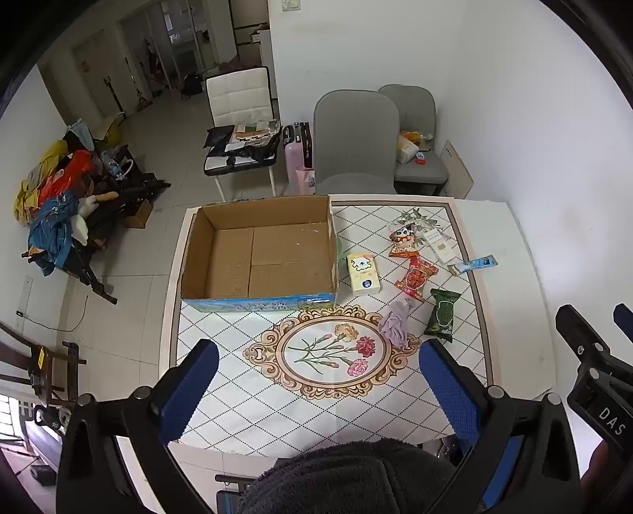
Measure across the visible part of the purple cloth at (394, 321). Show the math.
Physical size ≈ 5.8 cm
Edges: (380, 320), (406, 323)
Apparent size = √((406 - 380)² + (323 - 320)²) = 26 px
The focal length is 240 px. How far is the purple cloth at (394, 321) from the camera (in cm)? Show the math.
Distance = focal length · physical size / apparent size = 240 · 5.8 / 26 = 53.5 cm
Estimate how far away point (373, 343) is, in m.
0.523
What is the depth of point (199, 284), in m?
0.542
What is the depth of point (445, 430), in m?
0.421
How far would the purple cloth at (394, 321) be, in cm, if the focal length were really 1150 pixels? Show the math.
Distance = focal length · physical size / apparent size = 1150 · 5.8 / 26 = 256.5 cm
